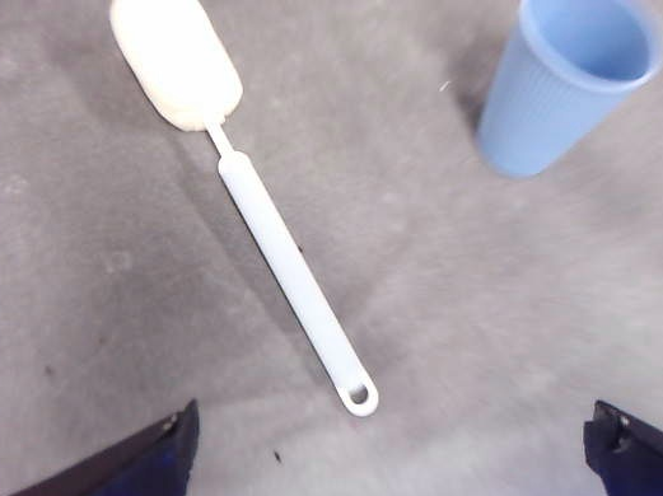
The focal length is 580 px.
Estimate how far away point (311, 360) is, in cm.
32.6
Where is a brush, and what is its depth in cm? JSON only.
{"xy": [286, 248], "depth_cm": 32.2}
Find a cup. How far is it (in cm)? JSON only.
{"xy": [568, 83], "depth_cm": 30.4}
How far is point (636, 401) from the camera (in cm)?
35.8
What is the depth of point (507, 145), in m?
0.37
